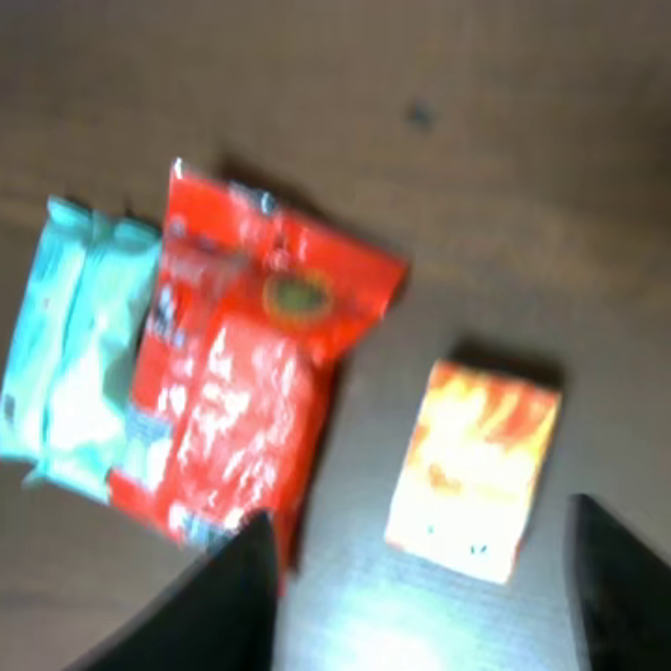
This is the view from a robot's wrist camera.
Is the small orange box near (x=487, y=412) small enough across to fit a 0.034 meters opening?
No.
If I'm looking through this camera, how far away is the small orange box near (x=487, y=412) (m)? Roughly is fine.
Approx. 0.23 meters.
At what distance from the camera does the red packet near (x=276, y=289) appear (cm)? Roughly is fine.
Approx. 26 centimeters.
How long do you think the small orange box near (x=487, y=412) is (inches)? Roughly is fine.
Approx. 3 inches.
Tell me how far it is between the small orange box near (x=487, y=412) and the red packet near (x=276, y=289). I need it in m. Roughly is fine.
Approx. 0.10 meters.
